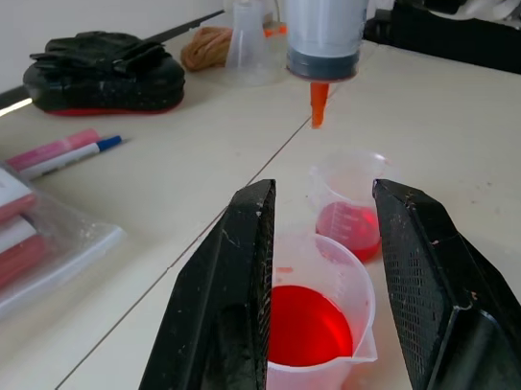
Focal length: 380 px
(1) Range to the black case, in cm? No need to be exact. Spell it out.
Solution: Fifty-one centimetres.
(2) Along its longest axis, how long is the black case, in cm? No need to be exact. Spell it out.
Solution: Twenty-two centimetres.
